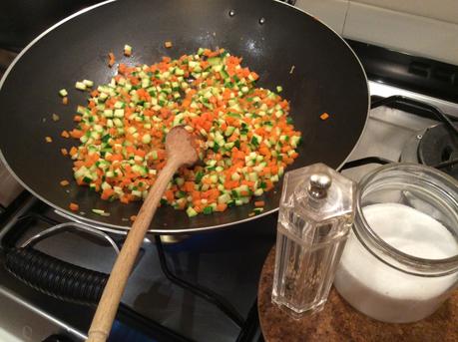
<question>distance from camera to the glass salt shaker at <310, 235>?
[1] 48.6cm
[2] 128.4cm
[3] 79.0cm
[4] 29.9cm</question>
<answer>[1] 48.6cm</answer>
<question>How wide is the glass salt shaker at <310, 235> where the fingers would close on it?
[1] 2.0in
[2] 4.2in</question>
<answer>[1] 2.0in</answer>
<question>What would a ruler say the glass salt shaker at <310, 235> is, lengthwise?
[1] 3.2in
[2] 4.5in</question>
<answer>[2] 4.5in</answer>
